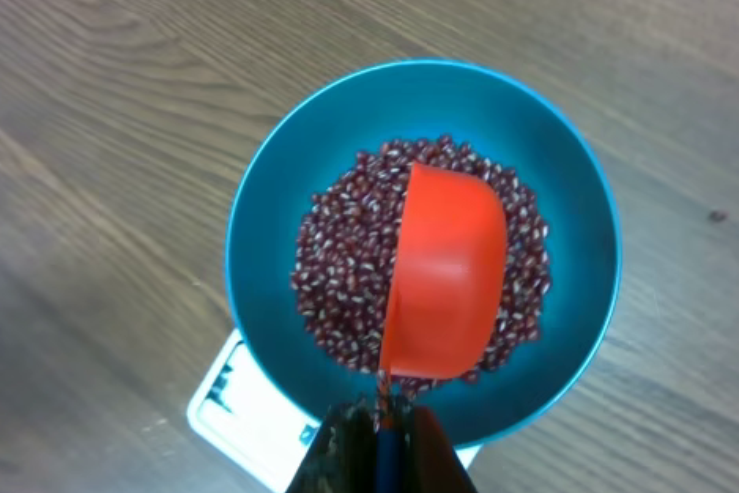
| the blue bowl observed depth | 24.7 cm |
| the white scale observed depth | 29.5 cm |
| the orange scoop observed depth | 13.0 cm |
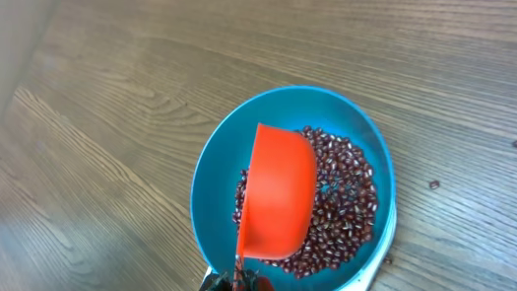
| the blue bowl observed depth | 27.8 cm |
| the orange scoop observed depth | 13.0 cm |
